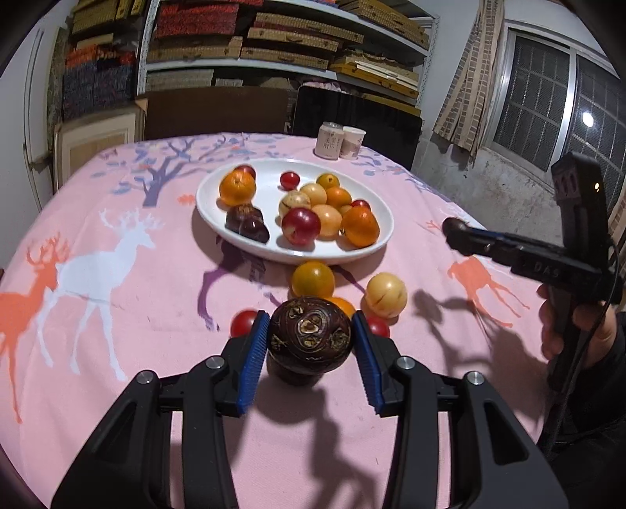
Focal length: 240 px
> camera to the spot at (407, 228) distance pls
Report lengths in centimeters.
35.8 cm
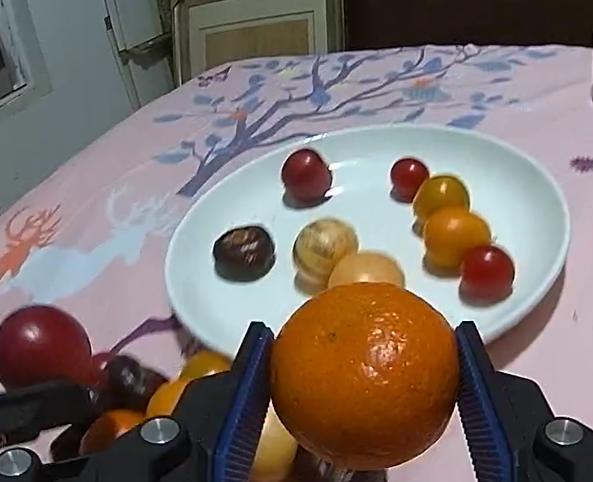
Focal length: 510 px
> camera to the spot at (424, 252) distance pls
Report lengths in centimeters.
31.8 cm
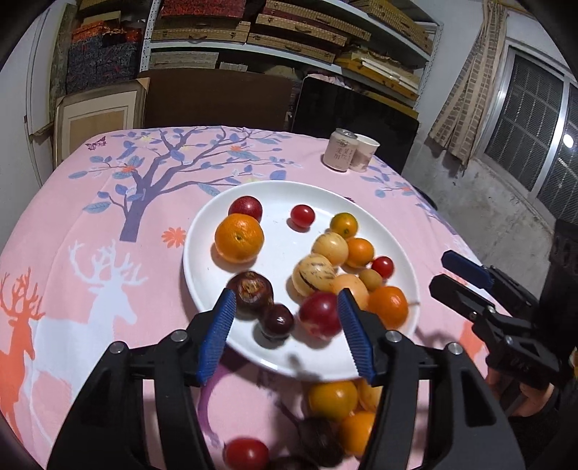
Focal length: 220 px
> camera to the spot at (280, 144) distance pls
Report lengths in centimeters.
50.9 cm
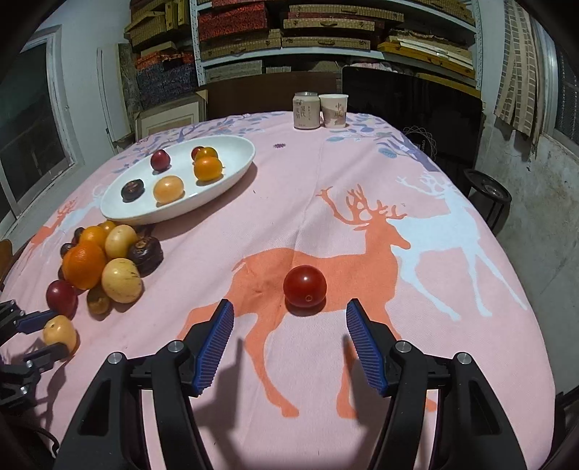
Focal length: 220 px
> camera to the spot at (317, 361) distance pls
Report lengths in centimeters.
12.5 cm
